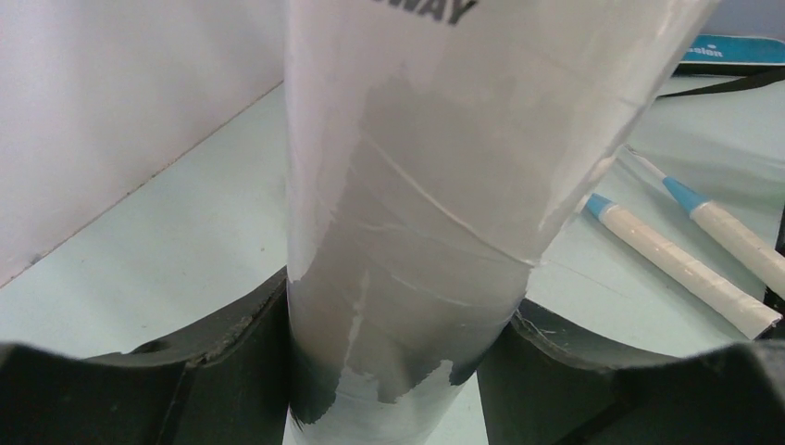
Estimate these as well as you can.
the white tube at <751, 315> side-to-side offset: Right: 29.5 centimetres
depth to the white tube at <751, 315>: 32.3 centimetres
